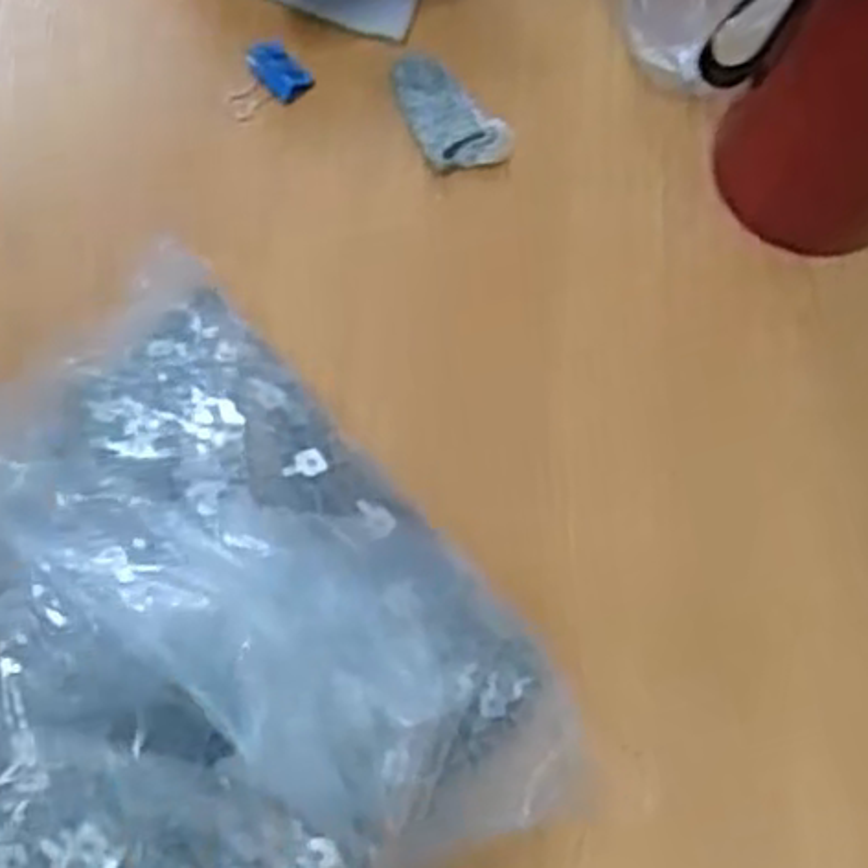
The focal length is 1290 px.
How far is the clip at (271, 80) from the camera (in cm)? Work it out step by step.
Opposite edges: (228, 101), (311, 72)
Physical size ~ 3.8 cm
Apparent size = sqrt((311 - 228)**2 + (101 - 72)**2) = 88 px
Distance from the camera = focal length * physical size / apparent size = 1290 * 3.8 / 88 = 55.7 cm
